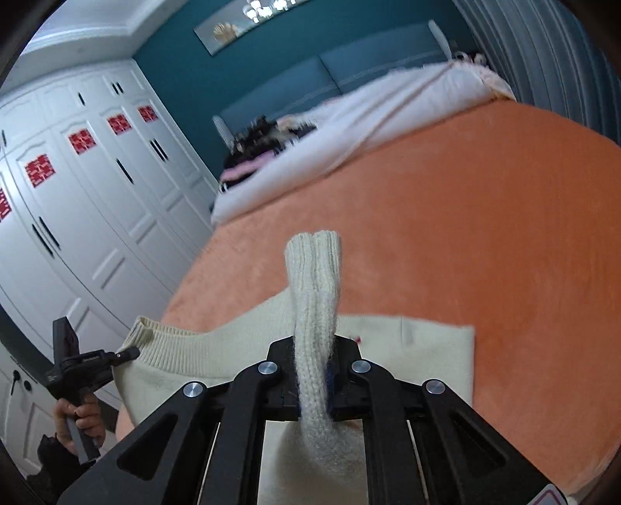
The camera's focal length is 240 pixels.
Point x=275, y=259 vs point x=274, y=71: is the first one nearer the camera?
Yep

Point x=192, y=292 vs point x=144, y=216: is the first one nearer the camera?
Yep

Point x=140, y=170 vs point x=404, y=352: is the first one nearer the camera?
Nope

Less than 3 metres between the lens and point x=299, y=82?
Yep

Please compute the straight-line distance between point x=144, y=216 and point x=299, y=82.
1.42 metres

